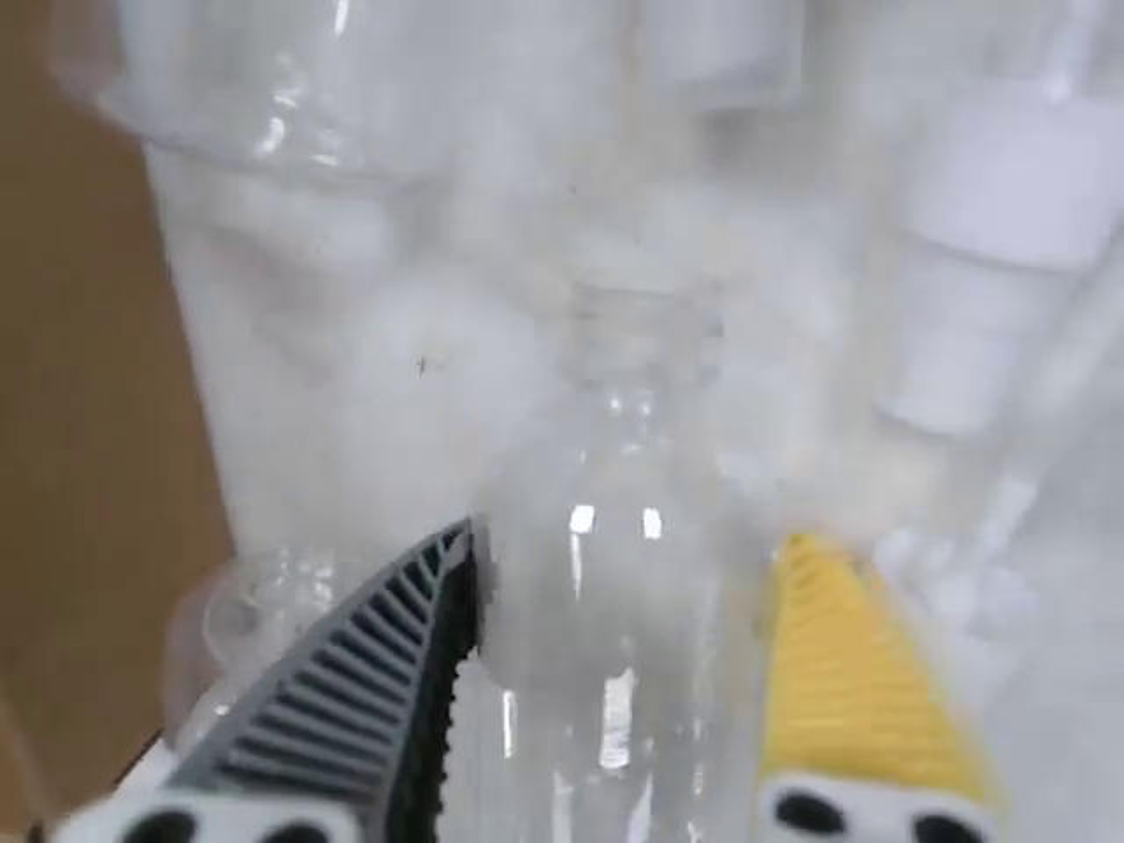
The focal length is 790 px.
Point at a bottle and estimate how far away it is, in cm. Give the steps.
Position in the image: (626, 552)
Opposite edges: (490, 562), (764, 572)
Apparent size = sqrt((764 - 490)^2 + (572 - 562)^2) = 274 px
Real size: about 4.2 cm
Depth = focal length * real size / apparent size = 790 * 4.2 / 274 = 12.1 cm
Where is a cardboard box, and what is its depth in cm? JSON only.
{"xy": [111, 508], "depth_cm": 12.4}
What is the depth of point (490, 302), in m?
0.131
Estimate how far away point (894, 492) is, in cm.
12.8
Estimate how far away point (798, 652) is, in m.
0.101
